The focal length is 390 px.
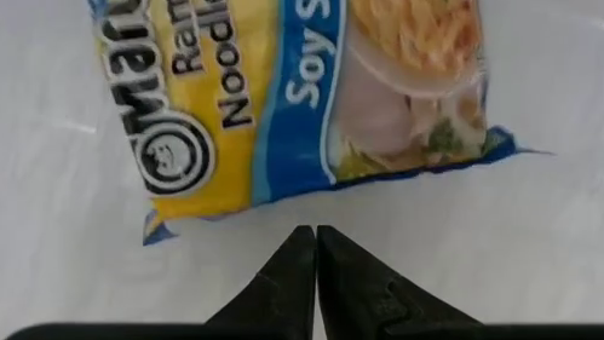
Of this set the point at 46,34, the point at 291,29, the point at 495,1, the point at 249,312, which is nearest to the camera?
the point at 249,312

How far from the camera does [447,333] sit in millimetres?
40

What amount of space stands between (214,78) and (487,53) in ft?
0.33

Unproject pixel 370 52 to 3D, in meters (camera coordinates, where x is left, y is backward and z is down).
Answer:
(-0.018, -0.104, -0.031)

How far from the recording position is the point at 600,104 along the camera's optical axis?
0.15 metres

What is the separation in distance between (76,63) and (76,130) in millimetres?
21

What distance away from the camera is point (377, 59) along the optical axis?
10.5 cm

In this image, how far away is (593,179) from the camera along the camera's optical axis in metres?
0.15

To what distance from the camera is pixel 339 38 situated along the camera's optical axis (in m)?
0.10

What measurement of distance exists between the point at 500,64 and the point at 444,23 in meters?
0.05

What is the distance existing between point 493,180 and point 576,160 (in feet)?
0.11

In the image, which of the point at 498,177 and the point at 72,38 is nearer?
the point at 72,38

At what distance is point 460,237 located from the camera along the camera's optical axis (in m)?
0.14

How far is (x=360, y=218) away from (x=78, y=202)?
0.10m

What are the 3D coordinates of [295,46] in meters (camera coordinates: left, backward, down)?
(0.002, -0.100, -0.031)

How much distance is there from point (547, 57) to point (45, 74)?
17.4 centimetres

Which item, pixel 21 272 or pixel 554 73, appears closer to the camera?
pixel 21 272

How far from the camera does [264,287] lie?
0.226 feet

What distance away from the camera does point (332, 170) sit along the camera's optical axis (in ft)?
0.35

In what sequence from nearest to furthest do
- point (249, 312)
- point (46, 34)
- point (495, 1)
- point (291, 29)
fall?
point (249, 312)
point (291, 29)
point (46, 34)
point (495, 1)

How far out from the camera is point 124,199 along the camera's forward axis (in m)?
0.13

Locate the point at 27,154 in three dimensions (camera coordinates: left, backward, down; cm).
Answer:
(8.9, -12.1, -0.5)
